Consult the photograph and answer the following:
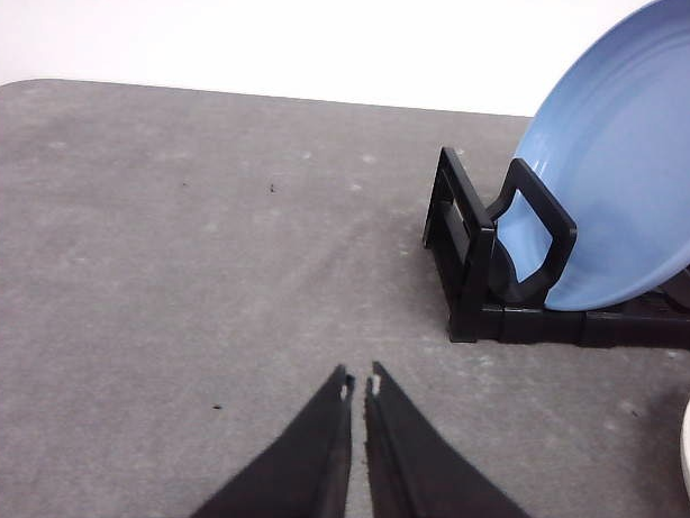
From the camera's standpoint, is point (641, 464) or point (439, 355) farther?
point (439, 355)

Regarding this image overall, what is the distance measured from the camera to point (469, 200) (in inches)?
11.79

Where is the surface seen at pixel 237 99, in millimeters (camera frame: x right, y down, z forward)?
(-143, -213, 687)

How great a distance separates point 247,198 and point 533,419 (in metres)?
0.293

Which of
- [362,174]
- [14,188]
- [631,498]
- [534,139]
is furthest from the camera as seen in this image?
[362,174]

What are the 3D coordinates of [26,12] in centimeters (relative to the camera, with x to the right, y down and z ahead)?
(-40.5, -31.4, 66.0)

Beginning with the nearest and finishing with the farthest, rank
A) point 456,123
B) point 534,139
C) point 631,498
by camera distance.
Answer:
1. point 631,498
2. point 534,139
3. point 456,123

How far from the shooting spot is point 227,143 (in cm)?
55.2

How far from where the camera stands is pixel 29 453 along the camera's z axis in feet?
0.749

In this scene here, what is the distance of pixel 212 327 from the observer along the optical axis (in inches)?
12.01

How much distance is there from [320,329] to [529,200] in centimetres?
16.3

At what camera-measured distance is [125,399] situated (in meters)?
0.256

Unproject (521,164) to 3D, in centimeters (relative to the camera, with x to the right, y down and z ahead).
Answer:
(12.5, -6.7, 35.8)

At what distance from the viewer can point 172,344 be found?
0.956 feet

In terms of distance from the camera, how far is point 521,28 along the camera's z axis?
0.663 m

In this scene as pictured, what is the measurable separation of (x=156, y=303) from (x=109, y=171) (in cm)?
20.9

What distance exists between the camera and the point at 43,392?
25.6 cm

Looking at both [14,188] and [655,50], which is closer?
[655,50]

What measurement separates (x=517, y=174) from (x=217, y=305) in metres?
0.225

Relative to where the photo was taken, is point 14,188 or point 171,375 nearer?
point 171,375

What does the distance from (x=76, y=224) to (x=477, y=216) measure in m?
0.295

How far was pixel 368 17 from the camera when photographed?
65.8 cm

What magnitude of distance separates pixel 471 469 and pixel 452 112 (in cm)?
69.7
